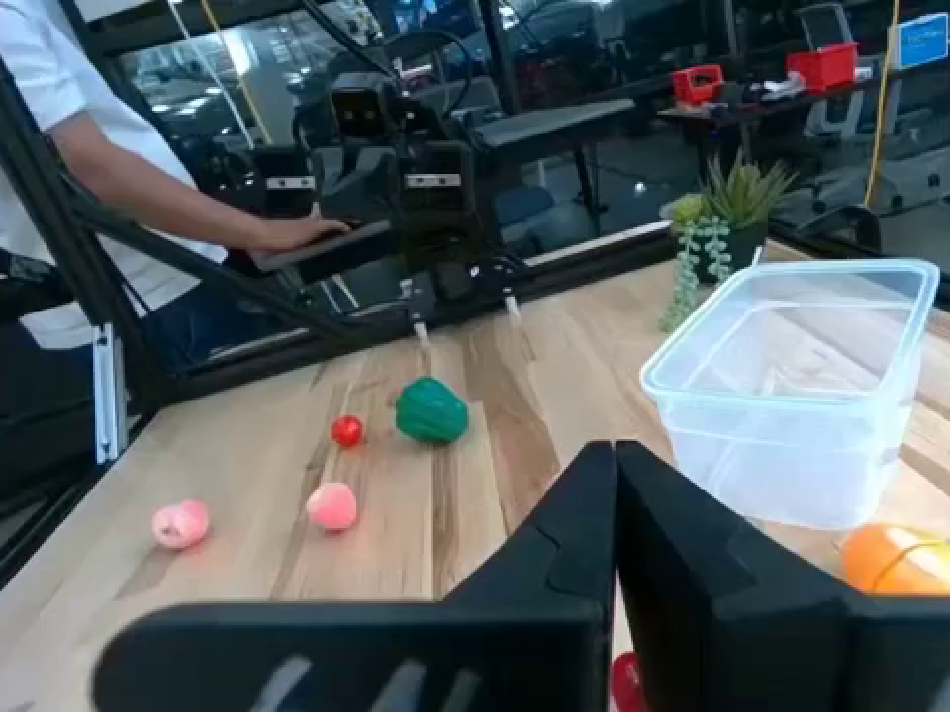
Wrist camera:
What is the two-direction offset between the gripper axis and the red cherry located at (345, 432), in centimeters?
The in-plane displacement from the gripper axis to the red cherry located at (345, 432) amounts to 18.2 centimeters left and 18.1 centimeters down.

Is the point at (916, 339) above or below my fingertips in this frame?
In the frame, the point at (916, 339) is above the fingertips.

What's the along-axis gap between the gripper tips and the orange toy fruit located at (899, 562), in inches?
Still 4.4 inches.

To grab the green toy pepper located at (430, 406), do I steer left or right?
Hmm, left.

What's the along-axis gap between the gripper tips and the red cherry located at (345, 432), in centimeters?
About 36.4 centimeters.

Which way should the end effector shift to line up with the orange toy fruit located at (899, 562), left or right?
Right, judging by the image.

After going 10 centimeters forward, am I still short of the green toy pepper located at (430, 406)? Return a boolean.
true

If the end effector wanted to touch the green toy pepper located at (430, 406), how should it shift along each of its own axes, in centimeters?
It's 10.7 centimeters left, 14.7 centimeters down and 34.0 centimeters forward.

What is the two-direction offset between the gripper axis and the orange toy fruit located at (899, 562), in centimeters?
It's 12.3 centimeters right and 10.8 centimeters down.

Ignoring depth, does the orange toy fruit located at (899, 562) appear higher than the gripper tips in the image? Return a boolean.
False.

